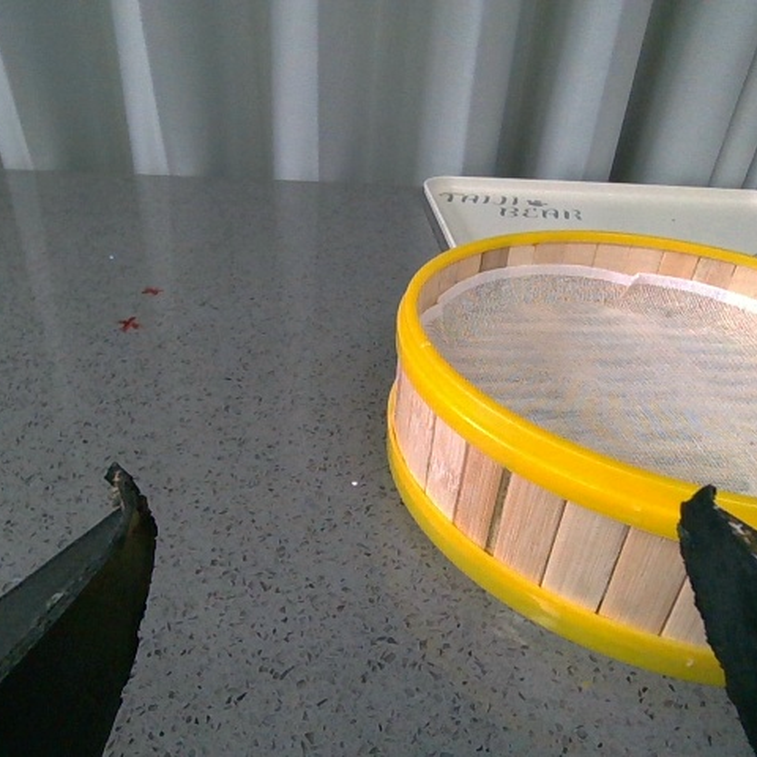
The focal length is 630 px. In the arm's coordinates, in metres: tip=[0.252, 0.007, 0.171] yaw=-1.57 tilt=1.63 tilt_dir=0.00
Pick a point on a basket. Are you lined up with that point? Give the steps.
Basket: pixel (557, 524)
Where the gripper would land if lowered straight down: below the picture
Offset right in the picture ≈ 0.052 m
Offset up in the picture ≈ 0.066 m
Picture right, in the arm's axes = (cos(yaw), sin(yaw)) = (cos(-1.57), sin(-1.57)) = (0.001, -1.000)
Picture up, in the arm's axes = (-sin(yaw), cos(yaw)) = (1.000, 0.001)
Move = offset right · picture right + offset up · picture up = 0.052 · (0.001, -1.000) + 0.066 · (1.000, 0.001) = (0.066, -0.052) m
New position = tip + move = (0.252, 0.007) + (0.066, -0.052) = (0.318, -0.045) m
Length of the move = √(0.066² + (-0.052)²) = 0.084 m
Lined up (within 0.02 m)? 0.084 ≥ 0.02, so no
